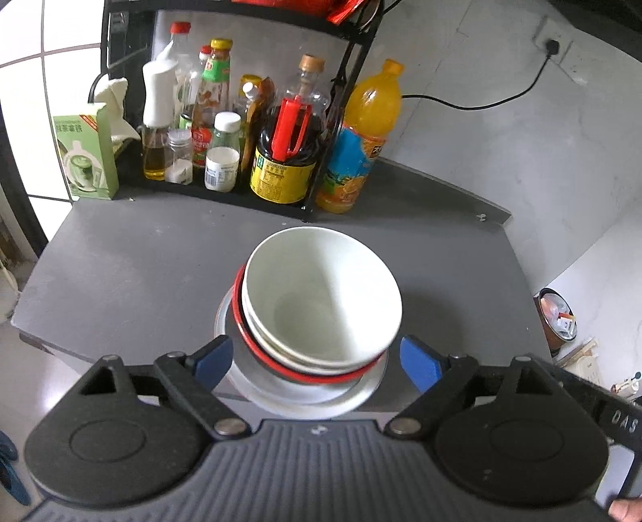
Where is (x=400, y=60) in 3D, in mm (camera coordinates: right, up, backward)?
(158, 400, -456)

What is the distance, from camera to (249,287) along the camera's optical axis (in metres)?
0.265

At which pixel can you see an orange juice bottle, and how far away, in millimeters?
(361, 140), 423 millimeters

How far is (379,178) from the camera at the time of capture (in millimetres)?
670

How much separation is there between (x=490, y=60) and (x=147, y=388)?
2.307 ft

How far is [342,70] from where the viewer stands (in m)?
0.458

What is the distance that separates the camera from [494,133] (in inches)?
21.97

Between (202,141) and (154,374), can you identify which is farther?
(202,141)

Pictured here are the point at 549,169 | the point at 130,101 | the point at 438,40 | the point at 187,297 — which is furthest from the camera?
the point at 549,169

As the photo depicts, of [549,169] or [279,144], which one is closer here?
[279,144]

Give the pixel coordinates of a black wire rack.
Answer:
[339,100]

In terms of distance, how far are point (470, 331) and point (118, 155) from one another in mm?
747

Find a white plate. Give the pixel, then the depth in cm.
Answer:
(301, 397), 30.7 cm

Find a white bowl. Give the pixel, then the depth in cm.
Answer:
(325, 289), 35.5 cm

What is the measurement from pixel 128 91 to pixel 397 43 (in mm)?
539

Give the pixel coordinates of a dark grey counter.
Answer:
[133, 264]

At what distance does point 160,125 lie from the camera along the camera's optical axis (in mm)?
386

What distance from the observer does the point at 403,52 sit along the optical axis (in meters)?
0.441

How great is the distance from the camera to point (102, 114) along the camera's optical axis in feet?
1.001

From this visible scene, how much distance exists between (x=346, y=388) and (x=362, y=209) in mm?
374

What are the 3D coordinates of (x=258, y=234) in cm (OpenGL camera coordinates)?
(-9.4, 5.6, -47.2)

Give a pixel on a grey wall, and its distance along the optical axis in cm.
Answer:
(501,133), 55.4 cm

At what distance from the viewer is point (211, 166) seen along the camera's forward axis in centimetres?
44.2
